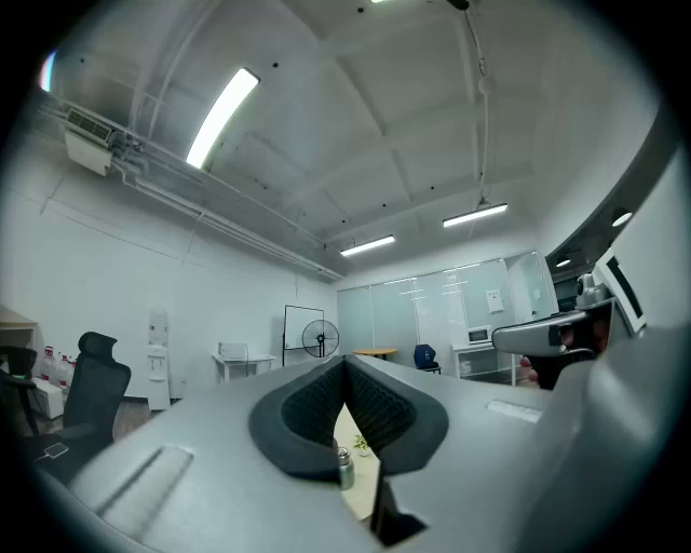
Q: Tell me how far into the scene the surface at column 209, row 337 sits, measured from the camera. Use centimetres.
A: About 197.2 centimetres.
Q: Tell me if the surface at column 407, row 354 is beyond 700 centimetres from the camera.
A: Nope.
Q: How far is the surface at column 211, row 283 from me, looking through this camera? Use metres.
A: About 2.178 metres.
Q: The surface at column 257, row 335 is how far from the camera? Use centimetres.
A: About 268.7 centimetres.
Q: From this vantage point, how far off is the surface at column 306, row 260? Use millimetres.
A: About 3491 millimetres.
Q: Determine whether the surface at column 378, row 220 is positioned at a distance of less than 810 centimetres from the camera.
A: Yep.
